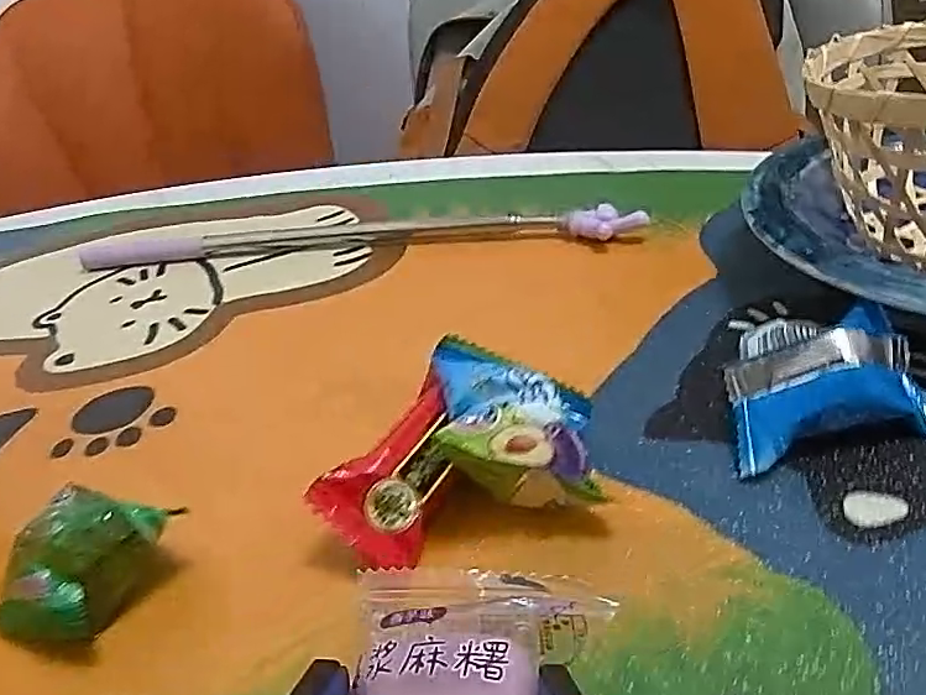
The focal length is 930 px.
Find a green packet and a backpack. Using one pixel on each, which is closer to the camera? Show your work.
Green packet: pixel (516, 434), depth ≈ 23.1 cm
Backpack: pixel (618, 50), depth ≈ 64.9 cm
Compare the depths: 23.1 < 64.9
Answer: green packet
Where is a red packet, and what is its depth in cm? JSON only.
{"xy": [378, 501], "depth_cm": 24.1}
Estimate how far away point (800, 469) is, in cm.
23.7
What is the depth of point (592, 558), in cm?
23.2
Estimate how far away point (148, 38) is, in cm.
102.9
